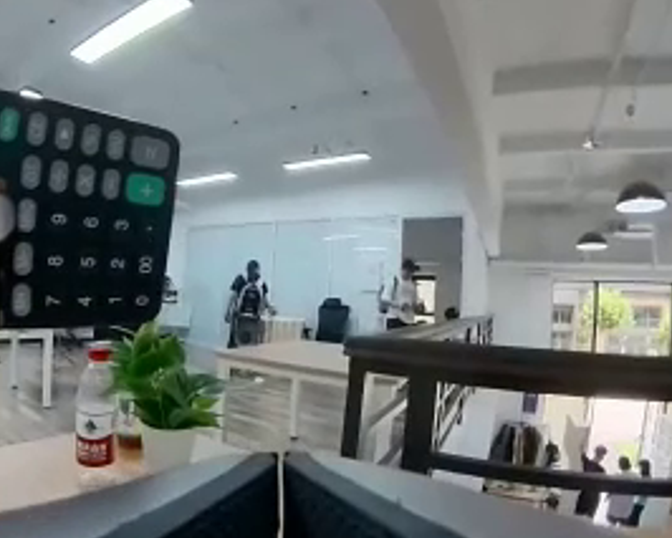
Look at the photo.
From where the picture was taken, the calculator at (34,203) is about 0.15 m away.
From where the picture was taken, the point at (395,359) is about 0.81 m away.
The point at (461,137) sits 2.45 m from the camera.
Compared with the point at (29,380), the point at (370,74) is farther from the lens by 1.21 m.
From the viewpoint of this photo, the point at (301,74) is 4.49 m away.
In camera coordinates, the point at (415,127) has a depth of 6.01 m.
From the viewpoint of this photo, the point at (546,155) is 5.66 m away.
